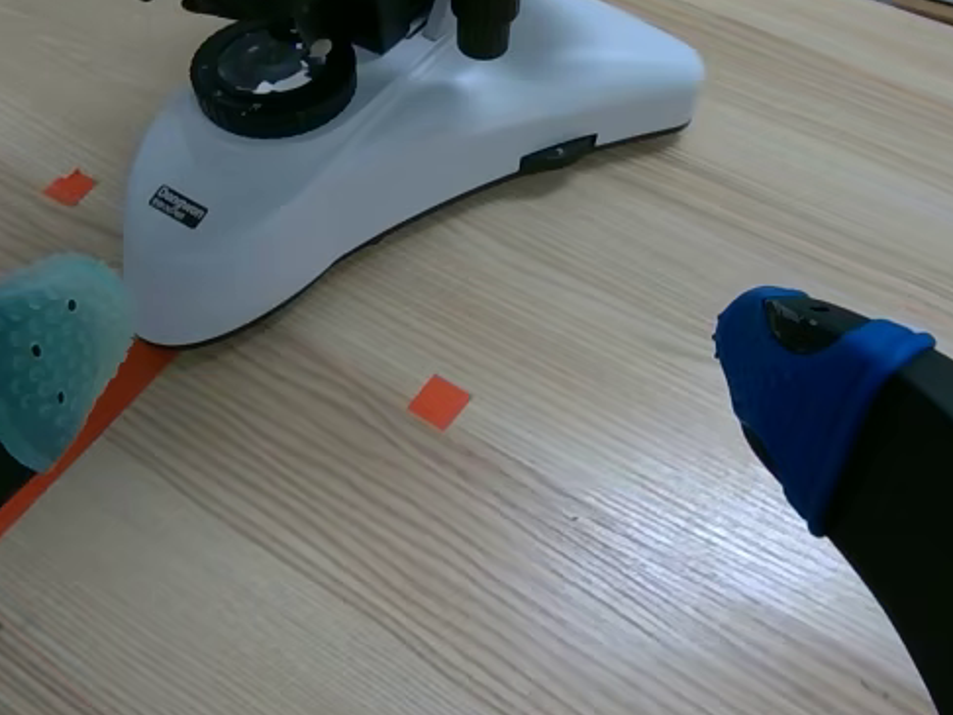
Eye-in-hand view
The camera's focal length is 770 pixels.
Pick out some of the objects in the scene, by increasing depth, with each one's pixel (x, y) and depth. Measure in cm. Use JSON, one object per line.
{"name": "orange tape piece", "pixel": [440, 402], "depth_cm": 31.4}
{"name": "orange tape piece", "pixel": [69, 190], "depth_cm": 36.9}

